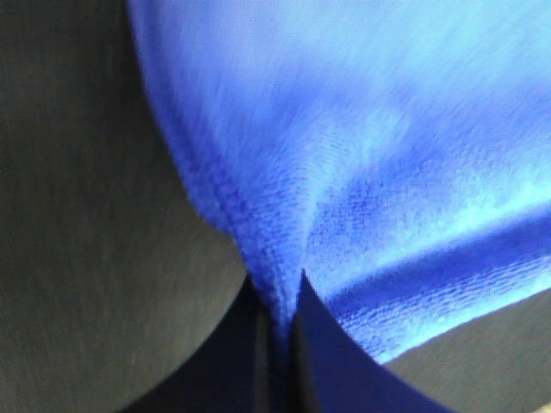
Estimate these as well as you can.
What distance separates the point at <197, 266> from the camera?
About 0.160 m from the camera.
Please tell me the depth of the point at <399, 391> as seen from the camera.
Approximately 0.064 m.
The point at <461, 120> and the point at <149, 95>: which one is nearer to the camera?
The point at <149, 95> is nearer the lens.
